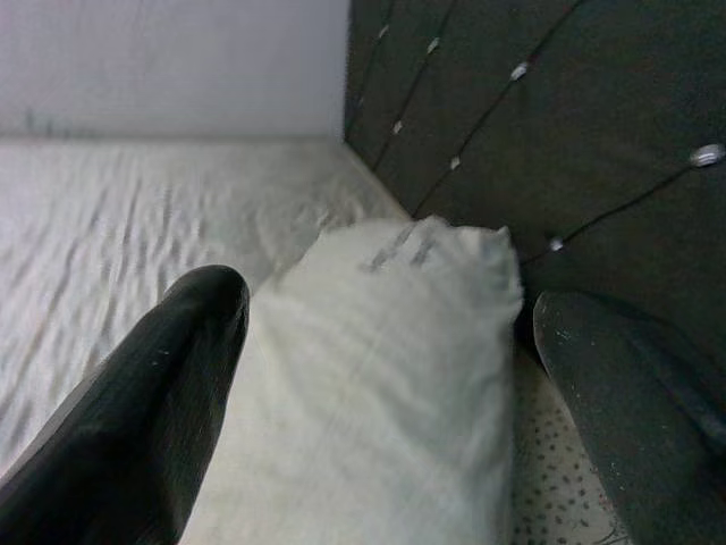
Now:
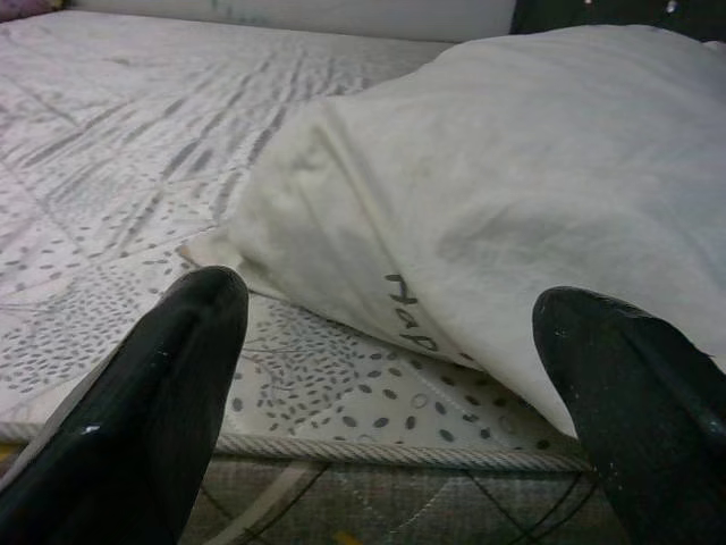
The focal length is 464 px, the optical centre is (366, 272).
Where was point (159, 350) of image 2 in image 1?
on the gripper
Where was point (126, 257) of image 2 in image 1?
out of view
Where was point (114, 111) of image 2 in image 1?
out of view
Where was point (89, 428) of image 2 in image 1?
on the gripper
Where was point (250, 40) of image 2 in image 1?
[76, 169]
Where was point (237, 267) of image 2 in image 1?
out of view
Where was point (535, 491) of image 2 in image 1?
out of view
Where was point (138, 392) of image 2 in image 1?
on the gripper
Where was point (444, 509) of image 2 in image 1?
out of view
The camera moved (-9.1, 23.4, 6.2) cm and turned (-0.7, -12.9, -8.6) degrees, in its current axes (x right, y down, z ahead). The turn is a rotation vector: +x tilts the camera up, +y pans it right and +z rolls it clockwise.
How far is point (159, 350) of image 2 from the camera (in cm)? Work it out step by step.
Same point in image 1: it moves with the camera, so can't triangulate
Depth ≈ 6.6 cm
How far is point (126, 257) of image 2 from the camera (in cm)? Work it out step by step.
Same point in image 1: out of view, so can't triangulate
Depth ≈ 35.1 cm
